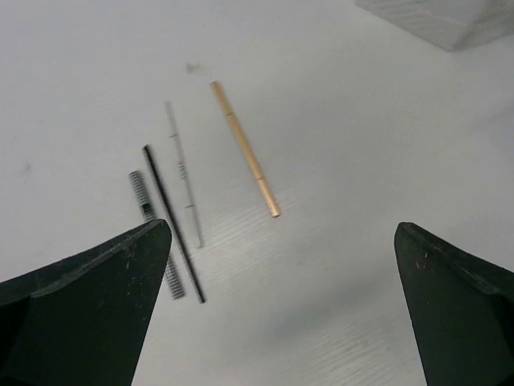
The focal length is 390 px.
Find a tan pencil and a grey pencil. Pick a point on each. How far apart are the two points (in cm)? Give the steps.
Tan pencil: pixel (246, 147), depth: about 37.7 cm
Grey pencil: pixel (183, 174), depth: about 37.4 cm
Offset in the image plane: about 6.6 cm
Depth offset = 37.7 - 37.4 = 0.3 cm
Straight-line distance = sqrt(offset in the image plane^2 + depth offset^2) = sqrt(6.6^2 + 0.3^2) = 6.6 cm
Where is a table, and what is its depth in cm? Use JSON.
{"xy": [428, 139], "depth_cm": 38.1}
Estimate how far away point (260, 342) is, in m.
0.345
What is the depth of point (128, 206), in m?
0.370
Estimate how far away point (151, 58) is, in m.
0.401
